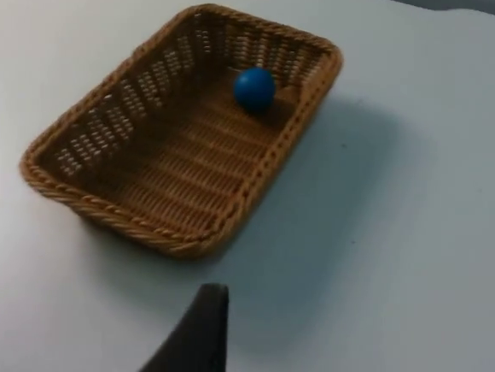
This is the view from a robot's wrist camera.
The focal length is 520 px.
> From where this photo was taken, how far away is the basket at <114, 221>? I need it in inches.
I'd estimate 15.7 in.
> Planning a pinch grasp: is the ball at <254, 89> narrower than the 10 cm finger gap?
yep
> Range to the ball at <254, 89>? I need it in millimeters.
About 541 mm.
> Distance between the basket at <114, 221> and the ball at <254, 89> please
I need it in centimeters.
That's roughly 21.9 cm.
